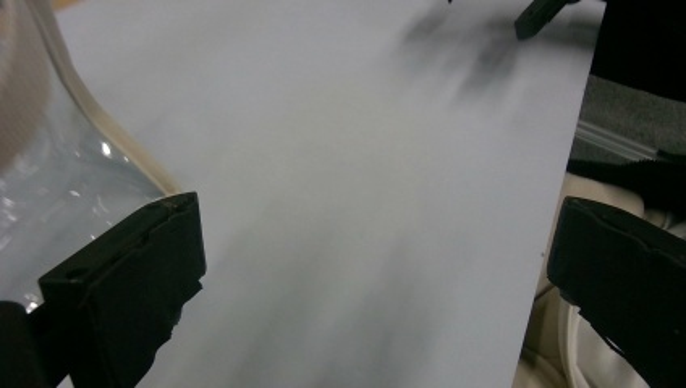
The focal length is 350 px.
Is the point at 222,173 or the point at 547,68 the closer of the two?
the point at 222,173

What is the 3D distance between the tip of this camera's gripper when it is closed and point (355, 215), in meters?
0.12

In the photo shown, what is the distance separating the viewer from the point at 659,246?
64 millimetres

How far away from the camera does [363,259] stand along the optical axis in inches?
8.70

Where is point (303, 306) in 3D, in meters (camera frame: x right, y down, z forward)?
(-0.023, 0.064, 0.201)

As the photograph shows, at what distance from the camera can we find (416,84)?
324mm

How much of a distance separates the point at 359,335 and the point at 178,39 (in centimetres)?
32.1

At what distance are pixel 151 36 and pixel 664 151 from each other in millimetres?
1523

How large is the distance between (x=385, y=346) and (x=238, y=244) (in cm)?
10.7

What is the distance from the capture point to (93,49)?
32.5cm

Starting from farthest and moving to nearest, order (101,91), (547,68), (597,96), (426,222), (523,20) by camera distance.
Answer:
1. (597,96)
2. (547,68)
3. (101,91)
4. (523,20)
5. (426,222)

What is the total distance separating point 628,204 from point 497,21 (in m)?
0.24

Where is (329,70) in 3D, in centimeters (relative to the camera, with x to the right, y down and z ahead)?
(-1.3, -11.6, 32.7)

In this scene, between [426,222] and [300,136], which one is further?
[300,136]

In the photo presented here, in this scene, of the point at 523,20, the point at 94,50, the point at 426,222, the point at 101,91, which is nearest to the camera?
the point at 426,222

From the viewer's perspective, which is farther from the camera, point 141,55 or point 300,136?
point 141,55

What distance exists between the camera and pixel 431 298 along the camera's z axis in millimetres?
211

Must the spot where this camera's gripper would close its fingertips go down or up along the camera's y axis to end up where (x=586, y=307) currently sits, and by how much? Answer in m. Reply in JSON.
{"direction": "down", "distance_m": 0.018}

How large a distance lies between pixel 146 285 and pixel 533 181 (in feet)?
0.90

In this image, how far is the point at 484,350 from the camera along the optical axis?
7.73 inches

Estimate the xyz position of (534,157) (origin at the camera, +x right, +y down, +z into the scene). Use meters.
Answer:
(0.155, -0.030, 0.282)

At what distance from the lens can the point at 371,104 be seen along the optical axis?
0.998ft

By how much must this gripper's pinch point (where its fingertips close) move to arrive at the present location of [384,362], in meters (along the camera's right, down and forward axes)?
(0.013, 0.083, 0.075)

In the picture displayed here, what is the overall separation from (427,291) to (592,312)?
0.14 metres

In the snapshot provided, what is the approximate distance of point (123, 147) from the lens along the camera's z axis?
0.21 meters

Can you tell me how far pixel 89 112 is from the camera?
0.20 m

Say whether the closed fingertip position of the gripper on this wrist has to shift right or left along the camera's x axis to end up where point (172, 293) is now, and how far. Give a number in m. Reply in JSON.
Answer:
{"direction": "left", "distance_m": 0.047}
